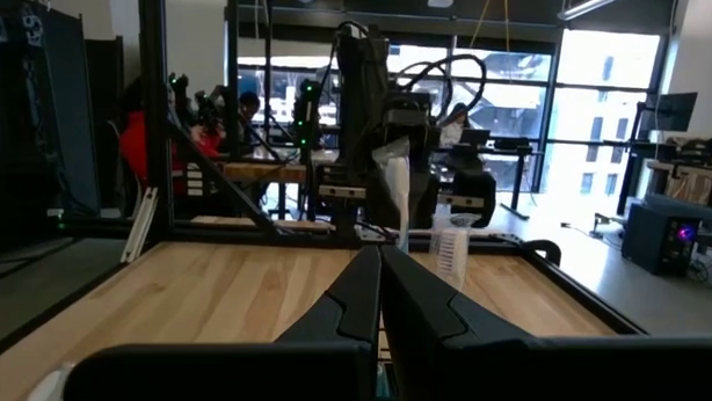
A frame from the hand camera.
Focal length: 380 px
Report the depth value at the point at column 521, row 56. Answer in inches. 167in.
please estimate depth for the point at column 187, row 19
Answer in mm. 3383mm.
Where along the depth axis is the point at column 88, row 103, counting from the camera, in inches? 129in.
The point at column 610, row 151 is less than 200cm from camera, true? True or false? False.
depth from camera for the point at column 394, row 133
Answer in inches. 16in.
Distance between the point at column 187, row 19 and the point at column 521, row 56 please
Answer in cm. 350cm.
